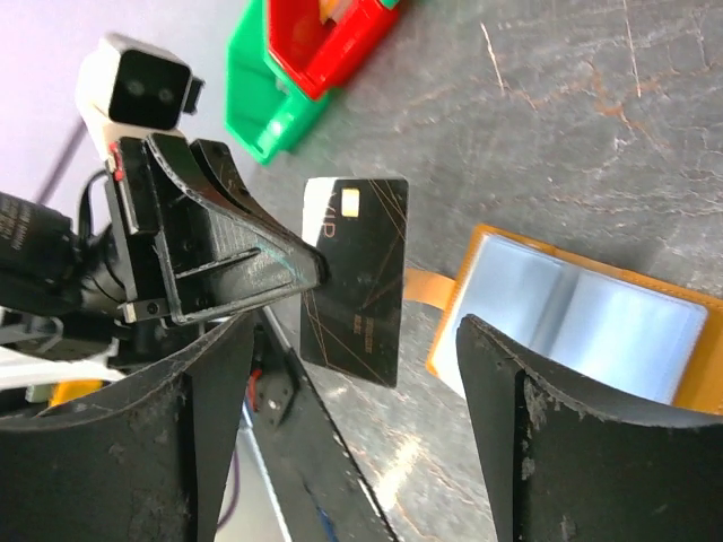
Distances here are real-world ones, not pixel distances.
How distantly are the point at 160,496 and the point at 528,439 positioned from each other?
71 mm

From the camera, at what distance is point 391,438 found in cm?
32.3

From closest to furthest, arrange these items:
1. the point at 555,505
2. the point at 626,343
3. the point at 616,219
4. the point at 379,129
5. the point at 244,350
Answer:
1. the point at 555,505
2. the point at 244,350
3. the point at 626,343
4. the point at 616,219
5. the point at 379,129

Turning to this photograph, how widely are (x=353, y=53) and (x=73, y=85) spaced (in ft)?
1.276

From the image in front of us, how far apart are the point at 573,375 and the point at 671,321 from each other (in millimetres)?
118

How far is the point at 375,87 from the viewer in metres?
0.418

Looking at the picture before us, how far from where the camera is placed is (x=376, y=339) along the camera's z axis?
184mm

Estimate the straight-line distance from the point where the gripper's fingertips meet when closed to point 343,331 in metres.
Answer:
0.047

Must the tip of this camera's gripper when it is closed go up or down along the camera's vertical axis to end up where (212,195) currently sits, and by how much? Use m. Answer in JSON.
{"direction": "up", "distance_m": 0.056}

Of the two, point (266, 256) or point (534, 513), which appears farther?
point (266, 256)

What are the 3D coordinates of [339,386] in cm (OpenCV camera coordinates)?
(-1.8, 10.0, 38.7)

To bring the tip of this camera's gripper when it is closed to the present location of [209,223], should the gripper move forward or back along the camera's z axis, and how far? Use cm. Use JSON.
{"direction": "forward", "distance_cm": 7.4}

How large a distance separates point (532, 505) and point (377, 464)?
26.3cm

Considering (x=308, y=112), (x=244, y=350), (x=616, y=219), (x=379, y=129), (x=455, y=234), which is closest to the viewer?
(x=244, y=350)

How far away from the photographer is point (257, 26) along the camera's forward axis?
54.6 cm

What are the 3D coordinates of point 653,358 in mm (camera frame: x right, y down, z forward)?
(122, 36, 181)

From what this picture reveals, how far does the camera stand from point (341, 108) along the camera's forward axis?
464 millimetres

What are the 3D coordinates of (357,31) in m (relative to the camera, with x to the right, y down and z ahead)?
(-0.002, -0.216, 0.392)

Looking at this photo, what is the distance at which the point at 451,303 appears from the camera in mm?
291

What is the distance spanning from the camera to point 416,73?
370mm

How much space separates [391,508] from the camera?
31.2 centimetres

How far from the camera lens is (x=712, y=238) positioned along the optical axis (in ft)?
0.609

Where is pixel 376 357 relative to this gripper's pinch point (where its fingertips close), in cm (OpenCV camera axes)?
(0.9, 1.8, 3.6)

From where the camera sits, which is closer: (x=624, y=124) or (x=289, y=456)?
(x=624, y=124)

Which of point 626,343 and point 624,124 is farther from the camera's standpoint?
point 624,124

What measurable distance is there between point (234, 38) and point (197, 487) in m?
0.595

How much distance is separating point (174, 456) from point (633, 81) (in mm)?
259
